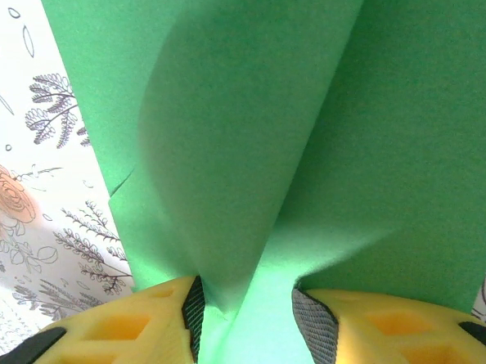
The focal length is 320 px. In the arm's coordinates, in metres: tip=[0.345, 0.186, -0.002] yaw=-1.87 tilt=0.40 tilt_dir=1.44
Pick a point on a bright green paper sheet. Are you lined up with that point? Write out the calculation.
Bright green paper sheet: pixel (210, 67)
Spot straight below the gripper: (261, 289)
Offset right in the image ≈ -0.011 m
Offset up in the image ≈ 0.063 m
Image right, in the arm's axes = (cos(yaw), sin(yaw)) = (cos(-1.87), sin(-1.87)) = (-0.295, -0.956)
Image up, in the arm's axes = (-sin(yaw), cos(yaw)) = (0.956, -0.295)
Move = offset right × image right + offset up × image up = -0.011 × (-0.295, -0.956) + 0.063 × (0.956, -0.295) = (0.063, -0.008) m
Target = tip + move = (0.345, 0.186) + (0.063, -0.008) = (0.408, 0.178) m
Length of the move = √(0.063² + (-0.008)²) = 0.064 m
Lined up (within 0.02 m)? 0.064 ≥ 0.02, so no
